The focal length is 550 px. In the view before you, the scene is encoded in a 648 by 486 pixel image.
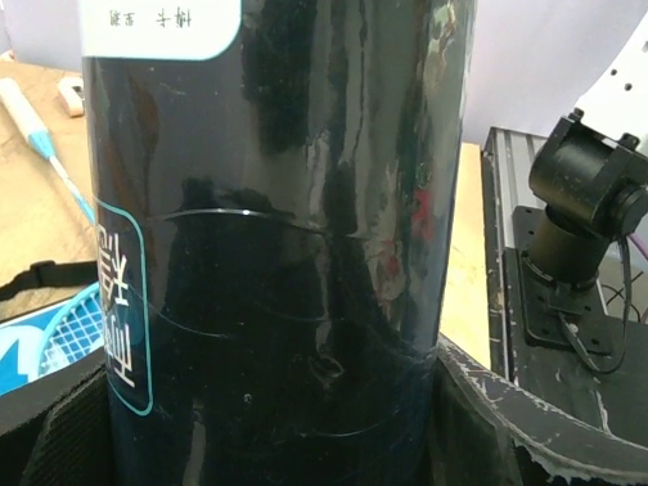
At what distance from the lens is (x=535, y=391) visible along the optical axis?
414 millimetres

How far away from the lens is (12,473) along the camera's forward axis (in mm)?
77

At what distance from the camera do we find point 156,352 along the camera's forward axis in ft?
0.267

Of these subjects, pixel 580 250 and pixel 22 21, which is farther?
pixel 22 21

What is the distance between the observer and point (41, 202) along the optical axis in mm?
539

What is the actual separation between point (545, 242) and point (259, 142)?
46.9 centimetres

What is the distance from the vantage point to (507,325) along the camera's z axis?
18.63 inches

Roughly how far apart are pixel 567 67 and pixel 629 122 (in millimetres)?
326

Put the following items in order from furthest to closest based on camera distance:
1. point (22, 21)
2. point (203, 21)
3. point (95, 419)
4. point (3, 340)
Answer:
point (22, 21)
point (3, 340)
point (95, 419)
point (203, 21)

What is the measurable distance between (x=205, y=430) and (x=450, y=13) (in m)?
0.069

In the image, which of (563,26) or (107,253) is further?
(563,26)

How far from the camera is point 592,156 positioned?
0.418m

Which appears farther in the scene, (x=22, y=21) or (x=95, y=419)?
(x=22, y=21)

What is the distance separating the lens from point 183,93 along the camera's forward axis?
7.0 cm

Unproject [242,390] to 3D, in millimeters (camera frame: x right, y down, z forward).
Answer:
(-12, 21, 79)

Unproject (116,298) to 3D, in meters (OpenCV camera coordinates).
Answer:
(-0.032, 0.009, 0.085)

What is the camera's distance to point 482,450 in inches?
3.58

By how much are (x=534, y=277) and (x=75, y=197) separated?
0.446 meters

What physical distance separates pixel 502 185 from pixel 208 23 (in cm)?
62.8

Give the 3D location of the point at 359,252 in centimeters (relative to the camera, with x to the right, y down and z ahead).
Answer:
(0.5, 0.1, 7.7)

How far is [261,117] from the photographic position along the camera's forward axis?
2.70 inches

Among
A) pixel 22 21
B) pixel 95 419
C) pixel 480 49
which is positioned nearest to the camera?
pixel 95 419

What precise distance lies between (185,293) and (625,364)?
45.5cm
